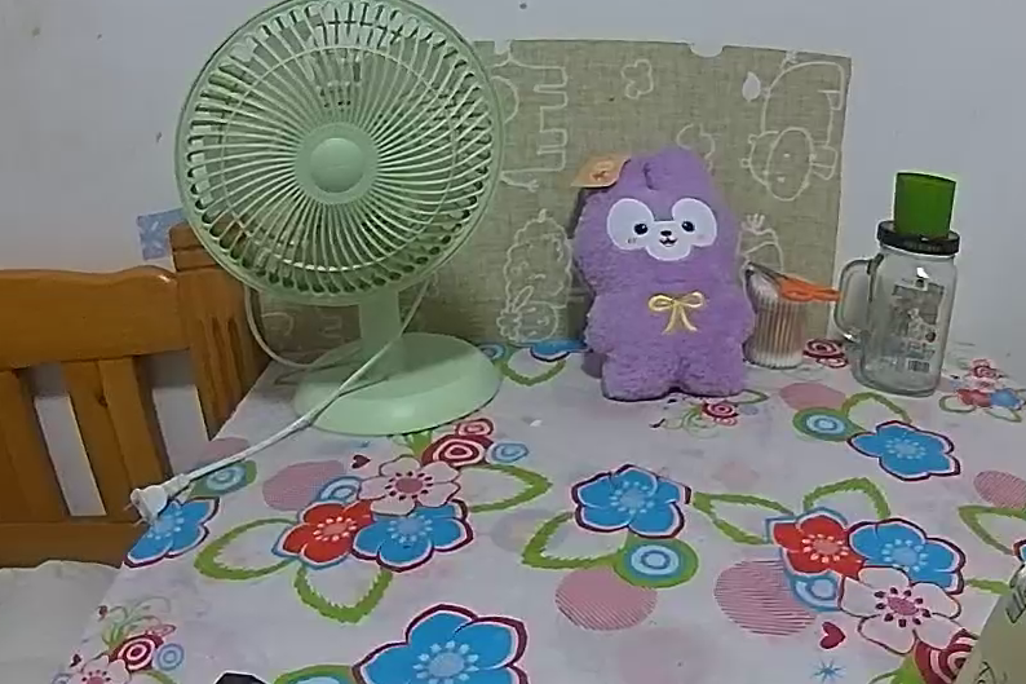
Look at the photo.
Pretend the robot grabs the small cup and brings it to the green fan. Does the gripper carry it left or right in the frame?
left
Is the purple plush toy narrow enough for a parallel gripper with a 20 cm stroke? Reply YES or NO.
YES
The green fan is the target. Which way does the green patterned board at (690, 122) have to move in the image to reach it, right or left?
left
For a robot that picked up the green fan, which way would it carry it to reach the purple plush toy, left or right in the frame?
right
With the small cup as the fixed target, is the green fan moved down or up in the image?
down
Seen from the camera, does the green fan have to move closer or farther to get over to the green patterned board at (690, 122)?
farther
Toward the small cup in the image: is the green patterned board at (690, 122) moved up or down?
down
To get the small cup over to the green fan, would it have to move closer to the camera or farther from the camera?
closer
